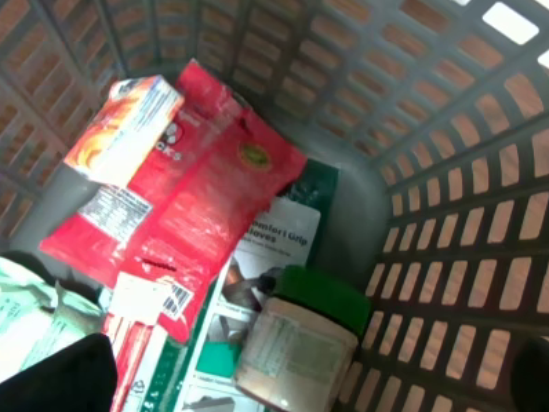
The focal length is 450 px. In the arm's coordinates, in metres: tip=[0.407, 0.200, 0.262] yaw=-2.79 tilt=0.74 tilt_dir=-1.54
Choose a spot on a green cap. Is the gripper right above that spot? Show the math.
Green cap: at (305, 288)
Where the gripper would land: (216, 325)
Offset right in the image ≈ 0.050 m
Offset up in the image ≈ 0.024 m
Image right, in the arm's axes = (cos(yaw), sin(yaw)) = (cos(-2.79), sin(-2.79)) = (-0.939, -0.344)
Image up, in the arm's axes = (-sin(yaw), cos(yaw)) = (0.344, -0.939)
Move = offset right · image right + offset up · image up = 0.050 · (-0.939, -0.344) + 0.024 · (0.344, -0.939) = (-0.039, -0.040) m
New position = tip + move = (0.407, 0.200) + (-0.039, -0.040) = (0.368, 0.160) m
Distance to move = √((-0.039)² + (-0.040)²) = 0.056 m
Lined up (within 0.02 m)? 0.056 ≥ 0.02, so no
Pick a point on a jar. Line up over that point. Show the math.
Jar: at (302, 339)
Where the gripper would land: (216, 325)
Offset right in the image ≈ 0.047 m
Offset up in the image ≈ -0.006 m
Image right, in the arm's axes = (cos(yaw), sin(yaw)) = (cos(-2.79), sin(-2.79)) = (-0.939, -0.344)
Image up, in the arm's axes = (-sin(yaw), cos(yaw)) = (0.344, -0.939)
Move = offset right · image right + offset up · image up = 0.047 · (-0.939, -0.344) + (-0.006) · (0.344, -0.939) = (-0.046, -0.011) m
New position = tip + move = (0.407, 0.200) + (-0.046, -0.011) = (0.361, 0.189) m
Distance to move = √((-0.046)² + (-0.011)²) = 0.047 m
Lined up already (within 0.02 m)? 0.047 ≥ 0.02, so no
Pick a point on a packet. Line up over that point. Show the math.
Packet: at (106, 155)
Where the gripper would land: (216, 325)
Offset right in the image ≈ -0.076 m
Offset up in the image ≈ 0.101 m
Image right, in the arm's axes = (cos(yaw), sin(yaw)) = (cos(-2.79), sin(-2.79)) = (-0.939, -0.344)
Image up, in the arm's axes = (-sin(yaw), cos(yaw)) = (0.344, -0.939)
Move = offset right · image right + offset up · image up = -0.076 · (-0.939, -0.344) + 0.101 · (0.344, -0.939) = (0.106, -0.069) m
New position = tip + move = (0.407, 0.200) + (0.106, -0.069) = (0.513, 0.131) m
Distance to move = √(0.106² + (-0.069)²) = 0.126 m
Lined up already (within 0.02 m)? 0.126 ≥ 0.02, so no
